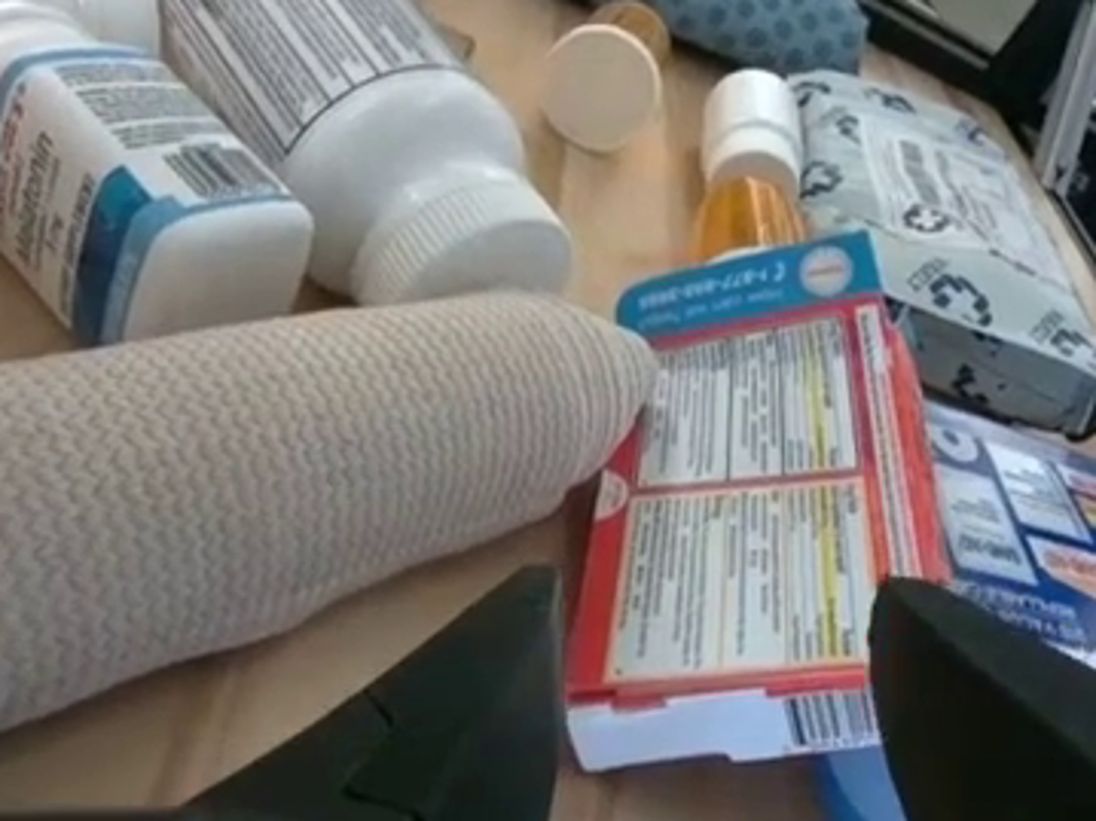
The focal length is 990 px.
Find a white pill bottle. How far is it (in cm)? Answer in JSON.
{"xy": [148, 227], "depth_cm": 18.1}
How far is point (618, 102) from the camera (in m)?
0.37
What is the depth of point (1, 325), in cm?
20.7
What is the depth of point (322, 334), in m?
0.18
